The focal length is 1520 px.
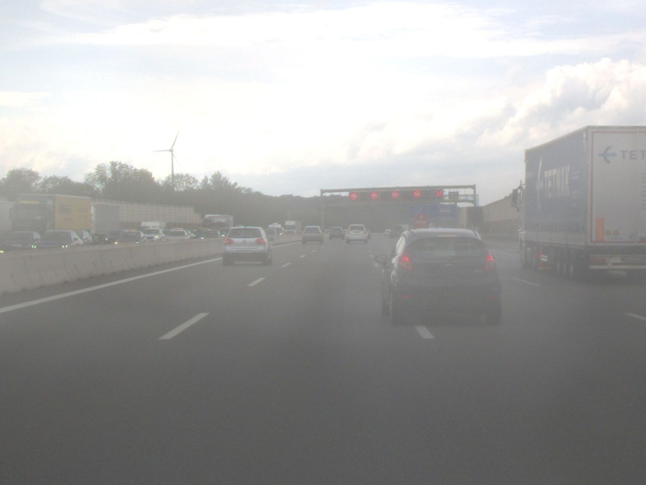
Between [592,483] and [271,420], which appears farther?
[271,420]

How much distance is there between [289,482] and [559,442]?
2509 millimetres

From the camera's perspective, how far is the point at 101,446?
1040 cm

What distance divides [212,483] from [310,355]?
867cm

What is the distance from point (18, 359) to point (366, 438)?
290 inches

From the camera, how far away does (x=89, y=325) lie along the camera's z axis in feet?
74.7

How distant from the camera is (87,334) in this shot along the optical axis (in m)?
20.7

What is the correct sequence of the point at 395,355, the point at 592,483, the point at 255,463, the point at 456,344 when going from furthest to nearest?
1. the point at 456,344
2. the point at 395,355
3. the point at 255,463
4. the point at 592,483

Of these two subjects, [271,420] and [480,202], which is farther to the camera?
[480,202]

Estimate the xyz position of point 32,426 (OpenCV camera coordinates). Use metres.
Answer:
(-2.21, 1.39, 11.55)

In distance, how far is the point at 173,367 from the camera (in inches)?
635

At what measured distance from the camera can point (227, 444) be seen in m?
10.5

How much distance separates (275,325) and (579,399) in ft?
33.8

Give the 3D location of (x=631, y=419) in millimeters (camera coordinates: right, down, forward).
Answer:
(2498, 1421, 12224)

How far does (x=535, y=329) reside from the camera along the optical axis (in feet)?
72.7

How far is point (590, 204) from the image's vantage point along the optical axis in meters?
40.2

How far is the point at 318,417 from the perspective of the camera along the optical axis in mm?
11856

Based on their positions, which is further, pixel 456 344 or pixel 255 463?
pixel 456 344

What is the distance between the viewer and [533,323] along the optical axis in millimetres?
23537

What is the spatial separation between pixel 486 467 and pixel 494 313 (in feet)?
37.8

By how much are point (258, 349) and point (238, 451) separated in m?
8.06

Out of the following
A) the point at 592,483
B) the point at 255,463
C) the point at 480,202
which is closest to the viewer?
the point at 592,483

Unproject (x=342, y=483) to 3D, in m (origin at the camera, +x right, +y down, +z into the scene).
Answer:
(0.11, 1.42, 9.00)
